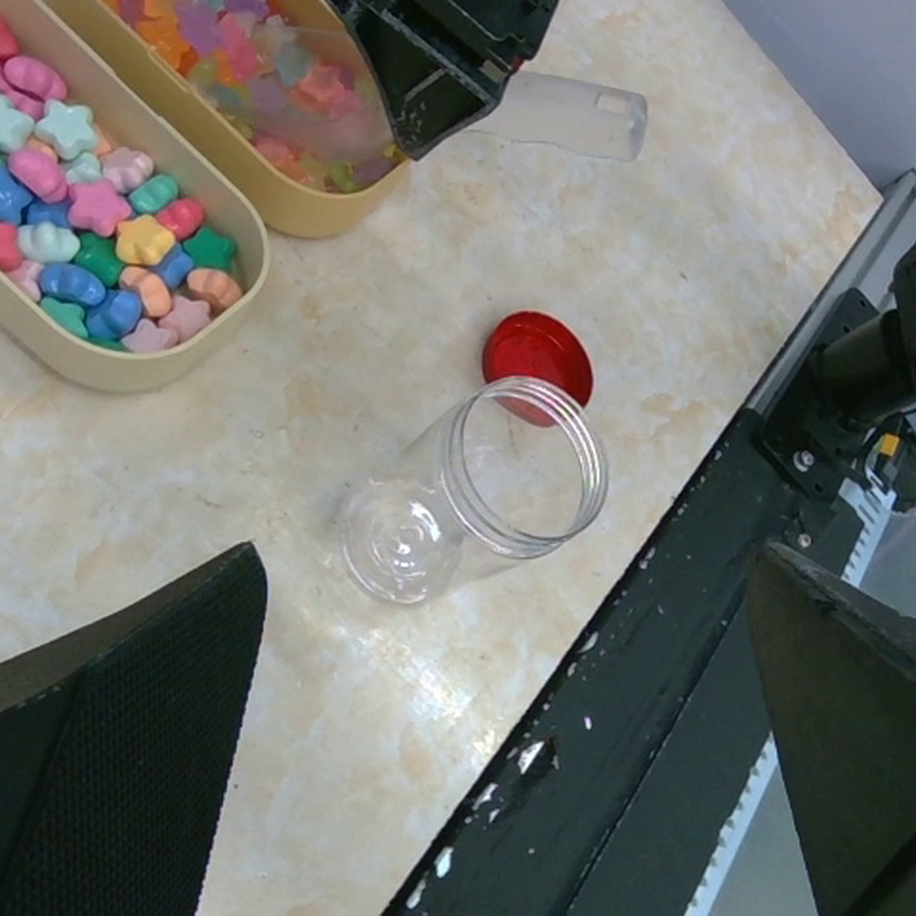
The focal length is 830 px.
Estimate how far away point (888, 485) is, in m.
0.58
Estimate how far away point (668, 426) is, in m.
0.50
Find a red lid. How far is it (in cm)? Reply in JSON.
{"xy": [535, 348], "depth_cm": 46.0}
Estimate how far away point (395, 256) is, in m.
0.44
